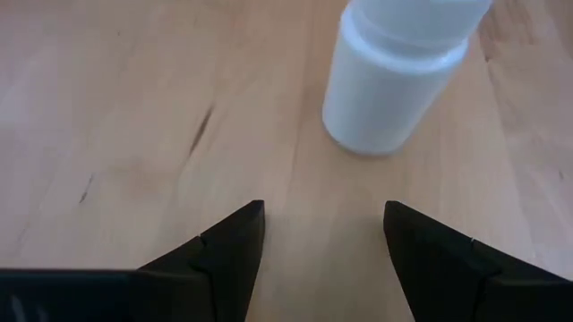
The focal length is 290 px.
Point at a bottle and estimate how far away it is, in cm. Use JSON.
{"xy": [400, 48], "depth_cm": 8.0}
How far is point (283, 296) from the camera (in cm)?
10.3
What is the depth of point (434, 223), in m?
0.083
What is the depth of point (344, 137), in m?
0.122
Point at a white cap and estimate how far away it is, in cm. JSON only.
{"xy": [421, 22], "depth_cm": 7.2}
